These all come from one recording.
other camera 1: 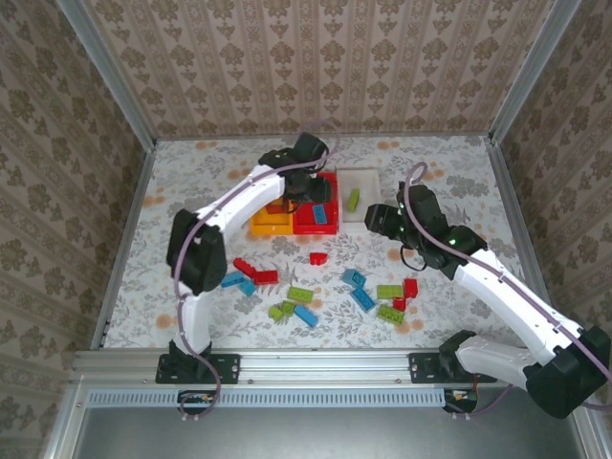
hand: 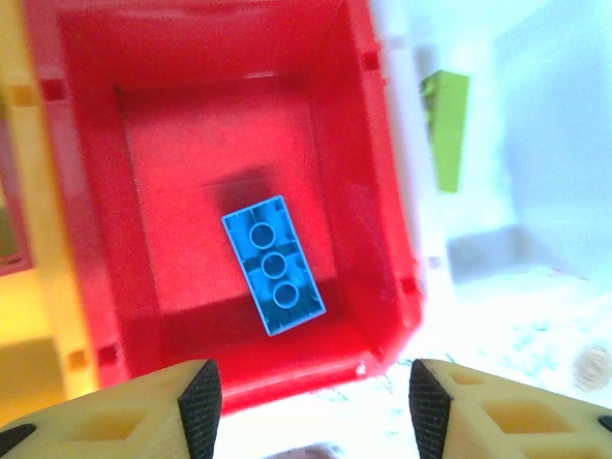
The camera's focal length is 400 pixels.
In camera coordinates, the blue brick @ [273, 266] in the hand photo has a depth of 20.5cm.
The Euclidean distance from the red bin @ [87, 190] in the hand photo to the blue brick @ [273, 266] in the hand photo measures 9.6cm.
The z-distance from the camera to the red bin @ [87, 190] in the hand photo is 13.3cm.
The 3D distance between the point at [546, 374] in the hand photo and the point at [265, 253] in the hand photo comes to 20.9cm.
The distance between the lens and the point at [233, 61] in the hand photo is 18.7cm.
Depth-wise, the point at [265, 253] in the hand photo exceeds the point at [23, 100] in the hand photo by 7.8cm.
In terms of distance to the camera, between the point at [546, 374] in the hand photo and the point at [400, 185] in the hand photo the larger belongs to the point at [546, 374] in the hand photo.
